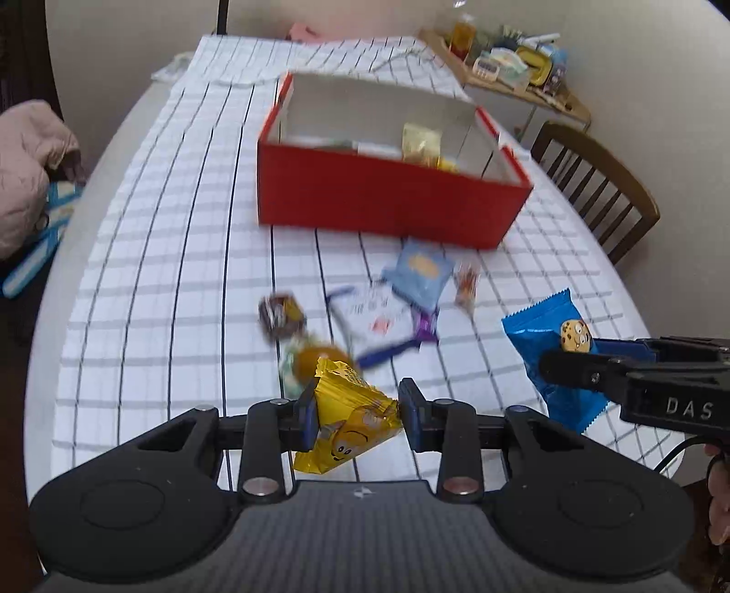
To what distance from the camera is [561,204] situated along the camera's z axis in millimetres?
521

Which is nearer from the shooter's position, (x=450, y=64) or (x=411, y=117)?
(x=411, y=117)

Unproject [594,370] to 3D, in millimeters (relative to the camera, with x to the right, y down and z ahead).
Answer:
(111, 32, 134)

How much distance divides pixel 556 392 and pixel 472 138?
1.368 ft

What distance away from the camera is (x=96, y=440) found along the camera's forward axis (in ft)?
0.655

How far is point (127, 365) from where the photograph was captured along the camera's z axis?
24.2 centimetres

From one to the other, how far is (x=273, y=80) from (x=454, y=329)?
622 mm

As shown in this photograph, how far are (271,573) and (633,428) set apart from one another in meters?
0.440

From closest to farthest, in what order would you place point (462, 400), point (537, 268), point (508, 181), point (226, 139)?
point (462, 400), point (508, 181), point (537, 268), point (226, 139)

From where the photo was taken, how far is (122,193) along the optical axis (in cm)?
35.0

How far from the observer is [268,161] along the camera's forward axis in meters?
0.285

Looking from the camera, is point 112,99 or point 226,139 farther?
point 112,99

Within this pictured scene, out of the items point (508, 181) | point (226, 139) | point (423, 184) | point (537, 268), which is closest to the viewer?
point (423, 184)

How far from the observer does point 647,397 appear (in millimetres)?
95

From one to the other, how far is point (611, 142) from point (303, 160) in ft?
3.950

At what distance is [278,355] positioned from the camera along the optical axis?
280 millimetres

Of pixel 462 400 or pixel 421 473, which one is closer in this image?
pixel 421 473

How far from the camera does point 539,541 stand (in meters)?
0.041

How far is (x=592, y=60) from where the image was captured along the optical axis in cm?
81.0

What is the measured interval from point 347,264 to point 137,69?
1.072 m

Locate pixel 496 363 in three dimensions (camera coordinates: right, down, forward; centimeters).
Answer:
(13.3, 5.8, 31.4)

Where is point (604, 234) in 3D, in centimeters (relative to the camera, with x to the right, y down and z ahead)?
(77.0, -22.1, 86.9)

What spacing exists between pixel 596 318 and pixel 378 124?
0.417m
